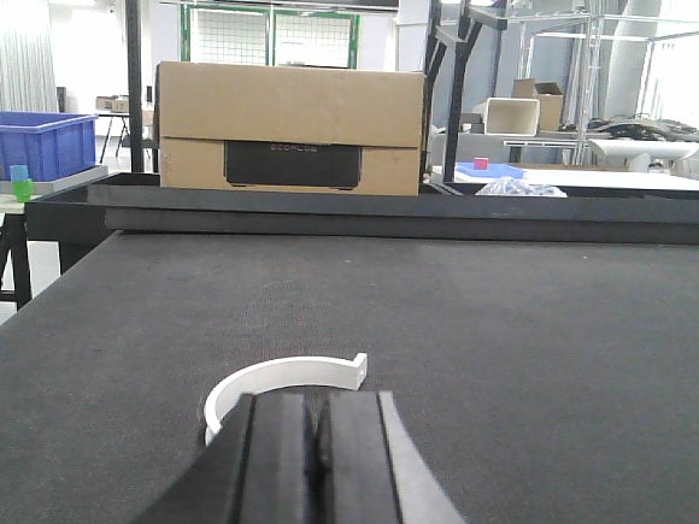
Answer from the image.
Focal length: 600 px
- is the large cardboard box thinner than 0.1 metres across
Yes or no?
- no
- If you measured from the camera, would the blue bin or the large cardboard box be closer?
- the large cardboard box
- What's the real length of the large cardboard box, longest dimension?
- about 0.5 metres
